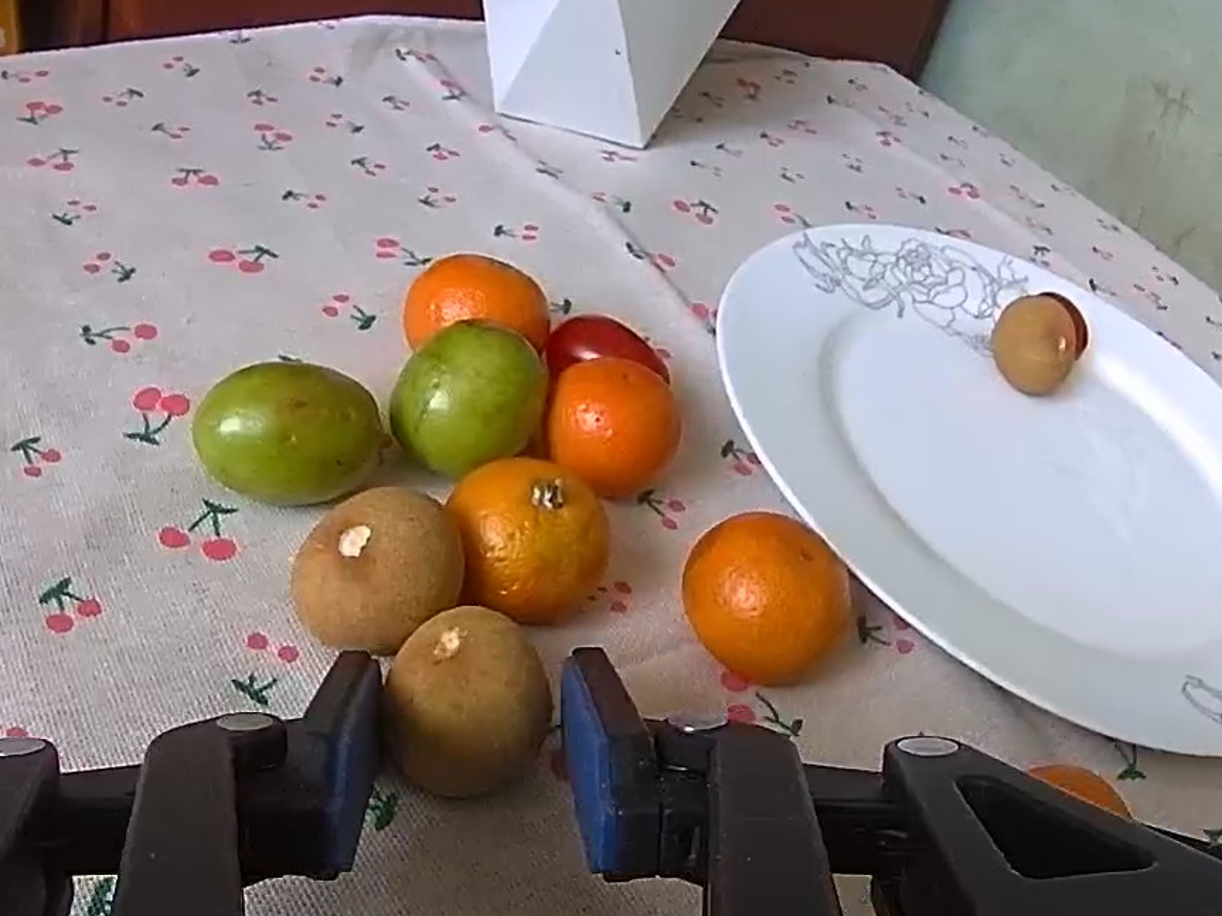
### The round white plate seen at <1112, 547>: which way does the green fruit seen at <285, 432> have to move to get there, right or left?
right

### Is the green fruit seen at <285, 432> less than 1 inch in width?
no

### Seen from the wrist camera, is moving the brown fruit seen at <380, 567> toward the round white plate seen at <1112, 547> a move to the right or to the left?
right

